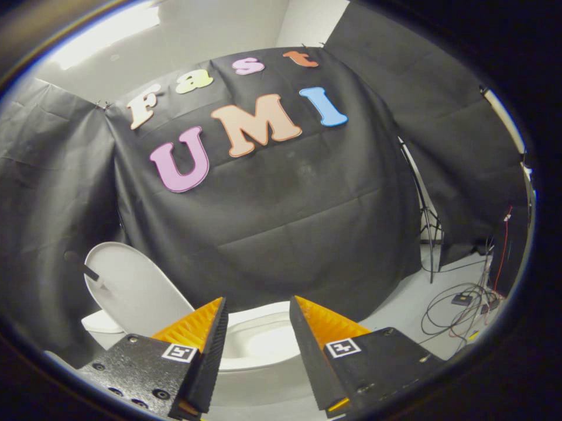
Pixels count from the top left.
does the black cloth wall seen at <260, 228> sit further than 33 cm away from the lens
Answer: yes
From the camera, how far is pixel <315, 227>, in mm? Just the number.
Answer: 695
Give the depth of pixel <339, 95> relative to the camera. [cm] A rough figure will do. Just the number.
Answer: 75
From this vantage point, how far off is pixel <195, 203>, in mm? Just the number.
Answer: 705
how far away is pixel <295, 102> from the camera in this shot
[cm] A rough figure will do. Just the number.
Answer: 75
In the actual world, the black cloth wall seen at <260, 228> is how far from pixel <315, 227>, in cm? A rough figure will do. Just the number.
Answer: 20
